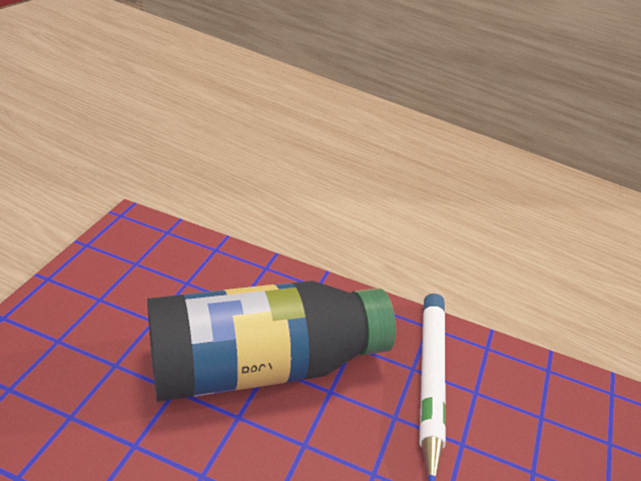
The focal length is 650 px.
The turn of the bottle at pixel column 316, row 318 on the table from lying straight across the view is 16 degrees.
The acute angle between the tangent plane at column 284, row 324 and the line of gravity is 57 degrees.
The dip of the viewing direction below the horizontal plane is 39 degrees.
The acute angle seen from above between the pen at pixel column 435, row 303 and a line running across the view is 82 degrees.
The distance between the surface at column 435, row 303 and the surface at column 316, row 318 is 8.6 cm.
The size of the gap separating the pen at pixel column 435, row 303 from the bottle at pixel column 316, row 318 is 1.9 cm.
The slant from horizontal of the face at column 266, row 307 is 10 degrees.
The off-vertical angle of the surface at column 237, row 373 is 8 degrees.
